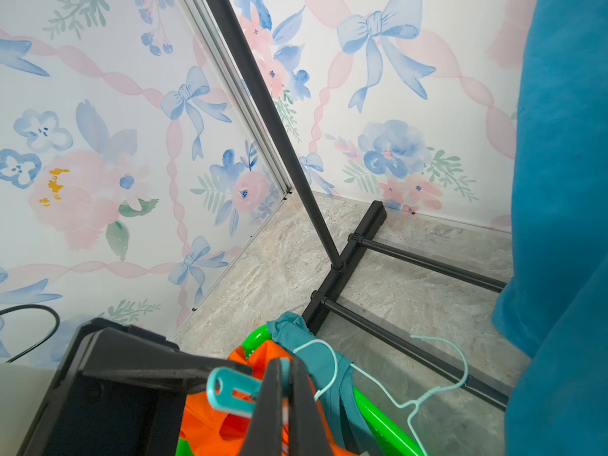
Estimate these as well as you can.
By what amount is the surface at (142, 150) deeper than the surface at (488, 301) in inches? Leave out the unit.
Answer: 4.4
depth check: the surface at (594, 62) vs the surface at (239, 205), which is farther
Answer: surface at (239, 205)
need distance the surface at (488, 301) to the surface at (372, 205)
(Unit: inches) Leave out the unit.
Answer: 11.4
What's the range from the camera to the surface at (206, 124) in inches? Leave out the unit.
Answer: 26.2
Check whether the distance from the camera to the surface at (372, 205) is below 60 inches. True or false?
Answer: true
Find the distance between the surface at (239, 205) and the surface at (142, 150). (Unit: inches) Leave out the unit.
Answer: 11.9
